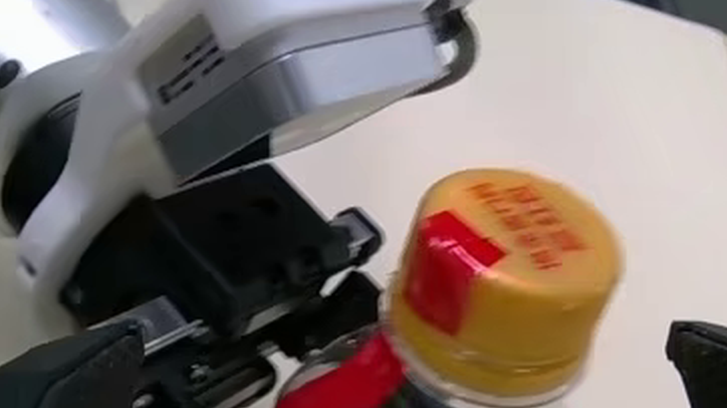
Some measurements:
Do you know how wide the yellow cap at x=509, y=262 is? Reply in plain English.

The width across the yellow cap at x=509, y=262 works out to 2.7 cm.

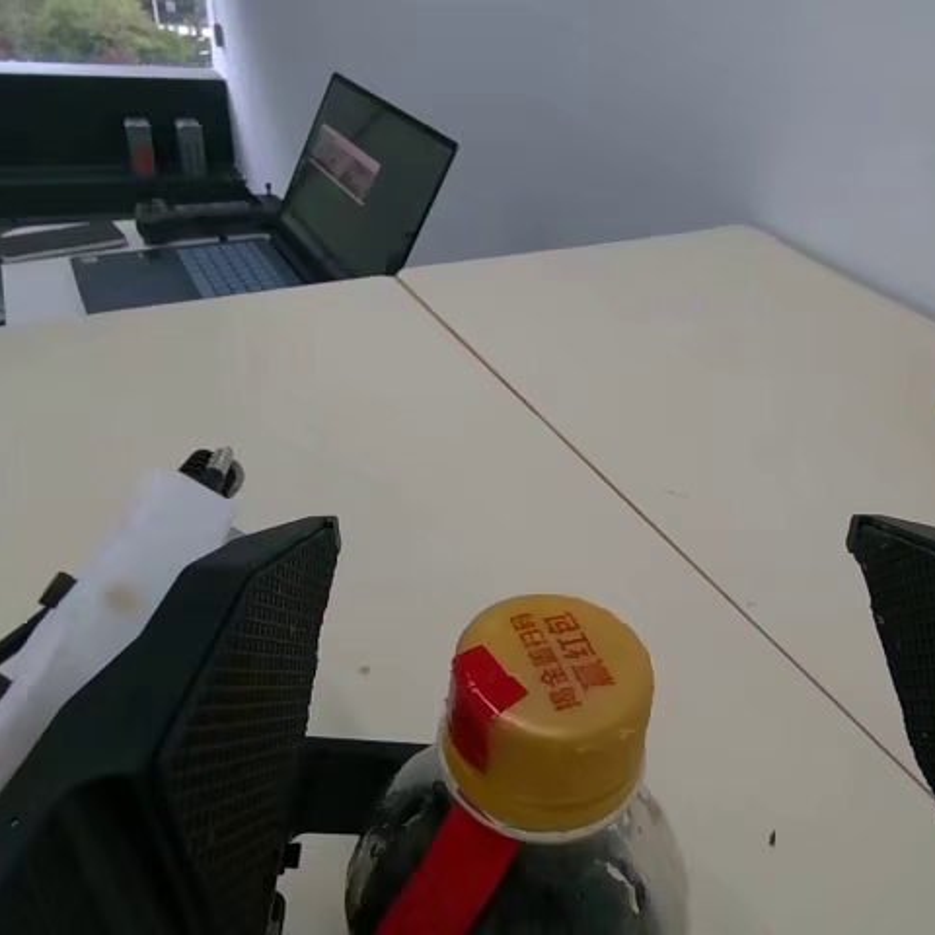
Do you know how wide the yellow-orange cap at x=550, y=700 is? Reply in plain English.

The width across the yellow-orange cap at x=550, y=700 works out to 2.8 cm.

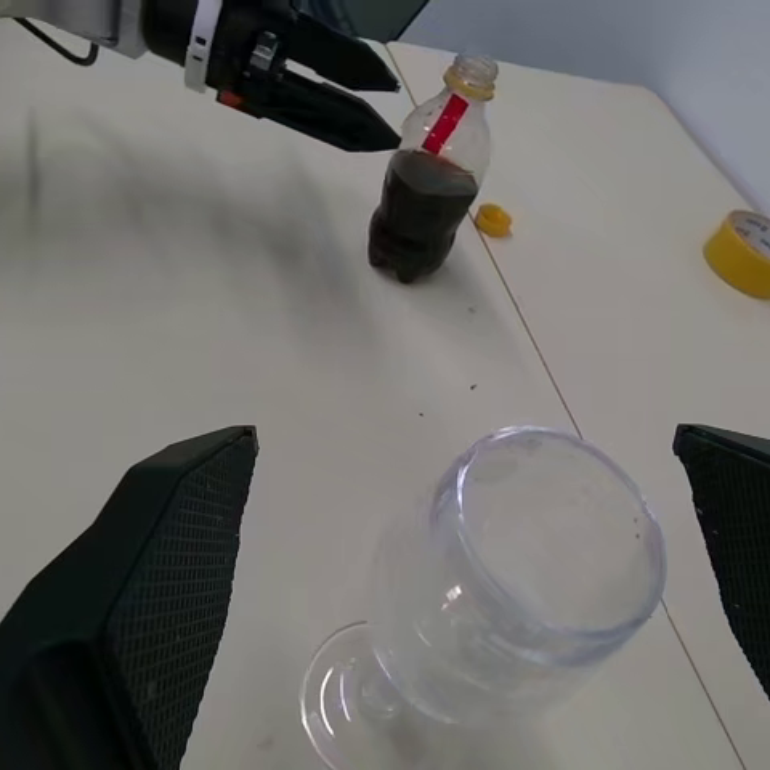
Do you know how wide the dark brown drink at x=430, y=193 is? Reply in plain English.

The width across the dark brown drink at x=430, y=193 works out to 5.6 cm.

